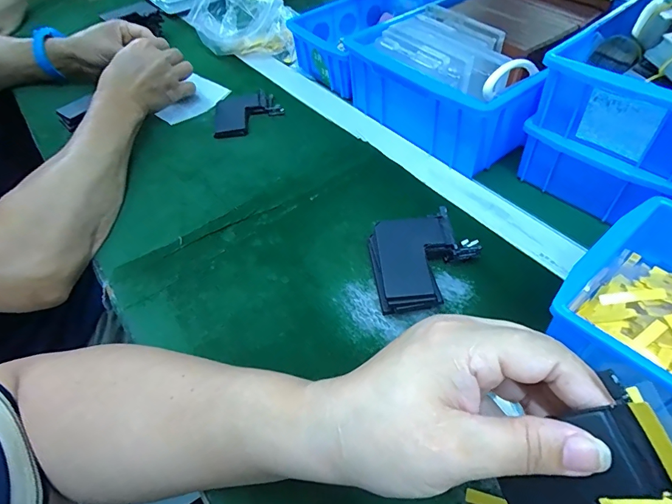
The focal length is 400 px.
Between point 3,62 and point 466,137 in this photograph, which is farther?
point 3,62

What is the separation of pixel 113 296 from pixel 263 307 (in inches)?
5.31

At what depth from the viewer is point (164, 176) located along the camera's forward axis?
0.442 m

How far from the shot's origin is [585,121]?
0.319m

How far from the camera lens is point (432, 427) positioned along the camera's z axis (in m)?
0.143

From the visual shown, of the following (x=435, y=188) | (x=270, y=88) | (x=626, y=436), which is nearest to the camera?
(x=626, y=436)

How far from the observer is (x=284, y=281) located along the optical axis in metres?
0.340

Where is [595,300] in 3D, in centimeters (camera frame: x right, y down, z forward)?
(18.3, 3.4, 28.3)

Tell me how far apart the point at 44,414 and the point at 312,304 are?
0.594 ft

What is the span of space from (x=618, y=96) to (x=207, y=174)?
0.376m

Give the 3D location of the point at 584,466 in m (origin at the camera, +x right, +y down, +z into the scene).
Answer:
(0.087, 0.075, 0.140)

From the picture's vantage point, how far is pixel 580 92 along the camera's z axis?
30.7 centimetres

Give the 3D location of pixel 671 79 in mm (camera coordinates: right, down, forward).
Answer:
(243, -125, 291)

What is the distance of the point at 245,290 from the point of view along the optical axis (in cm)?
33.6

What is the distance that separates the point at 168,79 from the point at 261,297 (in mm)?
328

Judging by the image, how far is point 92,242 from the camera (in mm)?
373

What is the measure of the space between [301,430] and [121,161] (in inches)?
14.72

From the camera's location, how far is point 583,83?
30.2 centimetres

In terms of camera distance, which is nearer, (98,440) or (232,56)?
(98,440)

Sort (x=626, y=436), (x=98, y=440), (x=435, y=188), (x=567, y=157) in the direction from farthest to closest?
1. (x=435, y=188)
2. (x=567, y=157)
3. (x=98, y=440)
4. (x=626, y=436)

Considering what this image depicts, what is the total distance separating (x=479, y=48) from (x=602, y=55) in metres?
0.121

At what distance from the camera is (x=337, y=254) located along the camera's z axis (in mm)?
355
